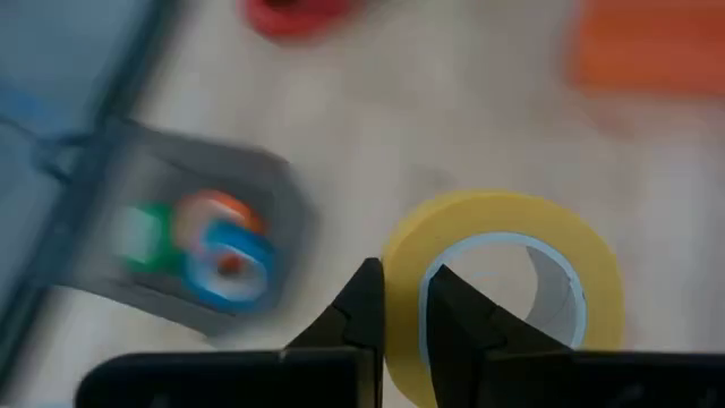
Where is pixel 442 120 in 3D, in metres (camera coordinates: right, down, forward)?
(0.069, -0.077, 0.327)

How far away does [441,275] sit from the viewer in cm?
9.2

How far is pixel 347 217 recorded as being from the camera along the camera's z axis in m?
0.32

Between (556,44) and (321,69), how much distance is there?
0.721ft

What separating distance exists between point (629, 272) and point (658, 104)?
142mm

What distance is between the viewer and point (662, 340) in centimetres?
25.4

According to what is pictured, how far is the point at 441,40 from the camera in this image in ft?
1.15

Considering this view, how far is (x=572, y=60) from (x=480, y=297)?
0.33 metres

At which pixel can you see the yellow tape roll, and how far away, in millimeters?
(504, 288), 282 millimeters

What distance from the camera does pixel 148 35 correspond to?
401mm

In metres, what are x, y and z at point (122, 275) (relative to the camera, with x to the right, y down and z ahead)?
(-0.228, 0.064, 0.341)

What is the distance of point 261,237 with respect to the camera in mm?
308

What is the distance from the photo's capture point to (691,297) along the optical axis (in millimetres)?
258

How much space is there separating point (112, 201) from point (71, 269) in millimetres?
74

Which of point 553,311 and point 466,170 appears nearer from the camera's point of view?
point 553,311

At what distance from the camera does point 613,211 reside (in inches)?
11.12

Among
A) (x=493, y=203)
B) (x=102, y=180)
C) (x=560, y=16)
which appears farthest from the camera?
(x=102, y=180)

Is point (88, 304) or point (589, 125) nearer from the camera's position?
point (589, 125)
